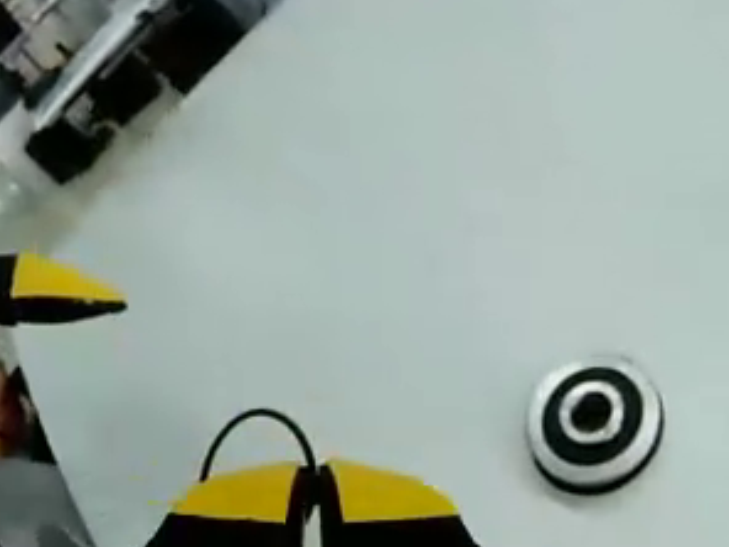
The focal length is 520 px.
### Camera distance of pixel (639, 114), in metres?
Roughly 0.213 m from the viewpoint.

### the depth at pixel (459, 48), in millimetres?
The camera is 323 mm from pixel (459, 48).

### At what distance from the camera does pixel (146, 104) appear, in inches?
The camera is 129.4 in from pixel (146, 104).

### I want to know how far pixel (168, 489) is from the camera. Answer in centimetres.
It's about 22.3 cm away.

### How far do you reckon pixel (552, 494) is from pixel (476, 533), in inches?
~1.1 in

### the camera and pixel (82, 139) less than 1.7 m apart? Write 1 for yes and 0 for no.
0

